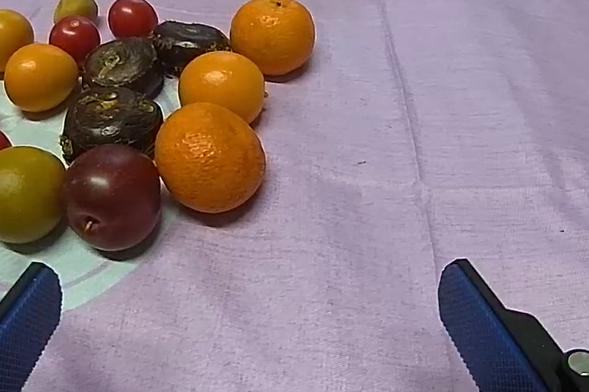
**How wide does the dark red plum at x=112, y=197 measure?
Options: 0.022 m | 0.058 m | 0.036 m | 0.013 m**
0.036 m

**Depth reading at the dark red plum at x=112, y=197?
Options: 0.470 m | 0.157 m | 0.226 m | 0.326 m**
0.157 m

**what is distance between the greenish plum at x=17, y=193 and the dark red plum at x=112, y=197
Options: 0.027 m | 0.038 m**
0.038 m

